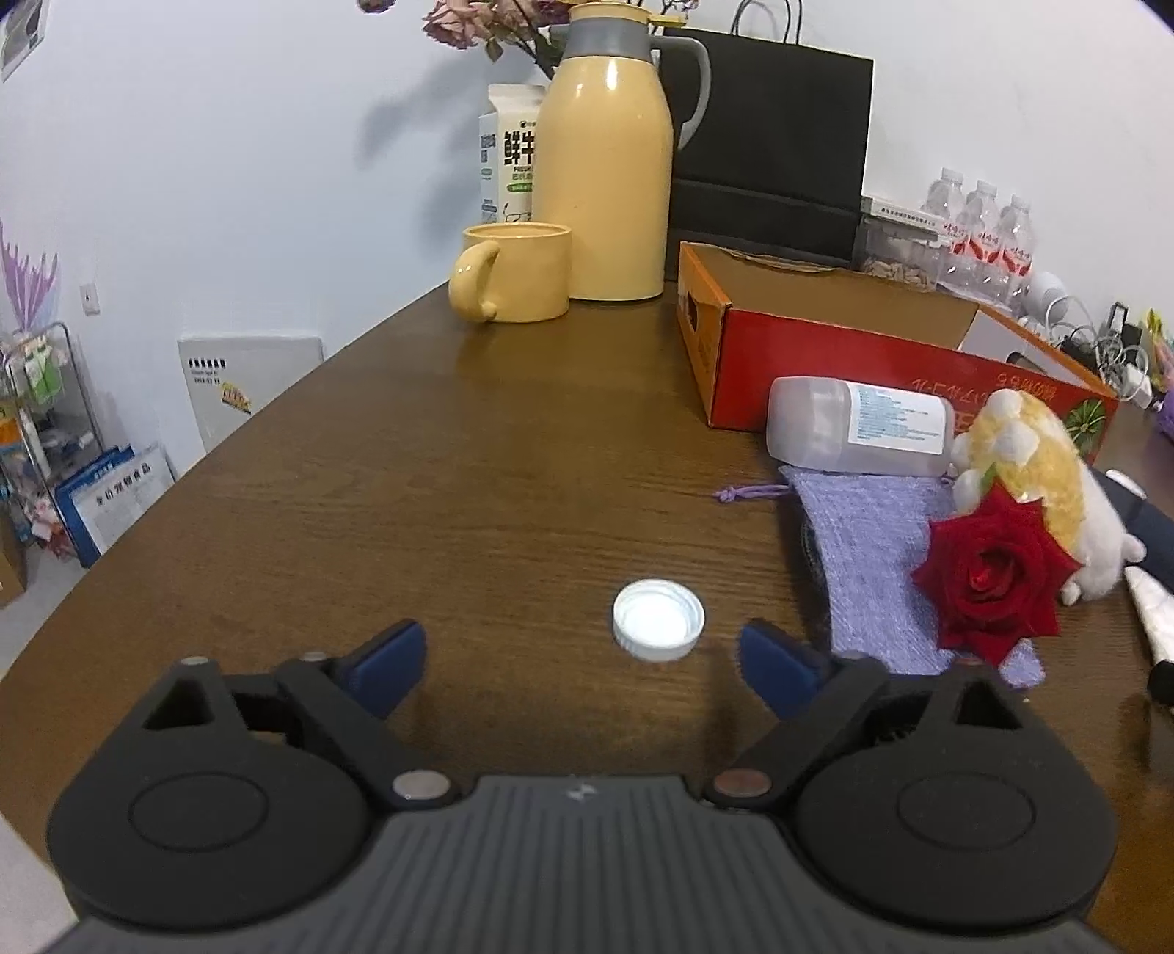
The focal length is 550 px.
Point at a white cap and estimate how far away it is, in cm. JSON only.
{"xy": [658, 617], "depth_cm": 17.2}
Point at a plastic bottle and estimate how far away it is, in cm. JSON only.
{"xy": [837, 425], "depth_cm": 21.9}
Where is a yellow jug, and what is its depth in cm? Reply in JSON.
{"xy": [605, 127], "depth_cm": 41.3}
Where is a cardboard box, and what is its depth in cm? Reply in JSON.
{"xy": [756, 319], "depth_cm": 25.8}
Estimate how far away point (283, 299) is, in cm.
83.9
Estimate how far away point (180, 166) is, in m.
0.706
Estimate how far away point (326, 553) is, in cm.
20.3
